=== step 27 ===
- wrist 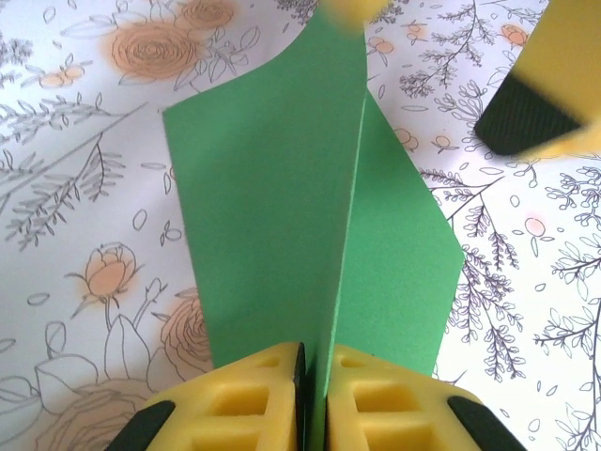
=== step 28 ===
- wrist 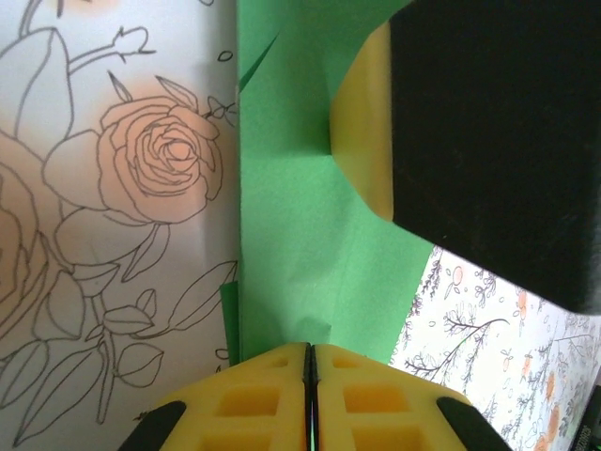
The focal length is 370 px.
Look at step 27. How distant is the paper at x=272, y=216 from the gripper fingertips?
Approximately 5.8 cm.
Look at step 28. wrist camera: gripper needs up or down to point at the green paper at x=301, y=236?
Up.
